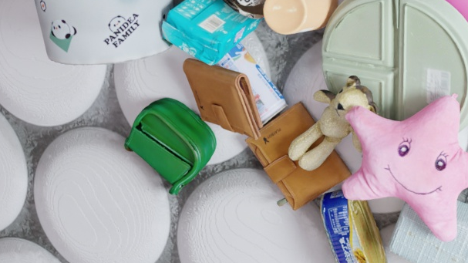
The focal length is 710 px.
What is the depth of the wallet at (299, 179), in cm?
103.9
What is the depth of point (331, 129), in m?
0.929
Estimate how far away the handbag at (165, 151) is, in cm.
109.7
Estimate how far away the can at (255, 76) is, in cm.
102.8
